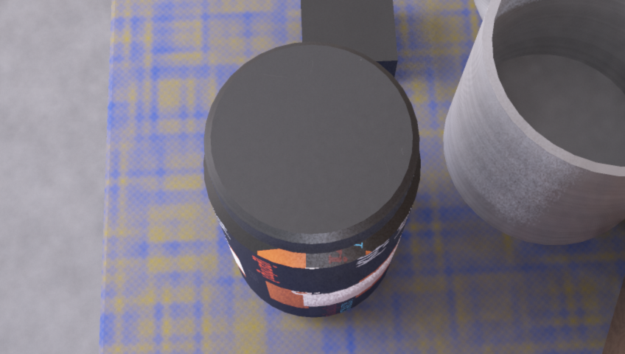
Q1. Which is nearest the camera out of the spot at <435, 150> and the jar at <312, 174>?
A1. I'd say the jar at <312, 174>.

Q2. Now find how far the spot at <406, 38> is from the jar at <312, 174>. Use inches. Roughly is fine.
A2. ~6 inches

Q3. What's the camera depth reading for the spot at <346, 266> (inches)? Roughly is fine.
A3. Looks like 9 inches.

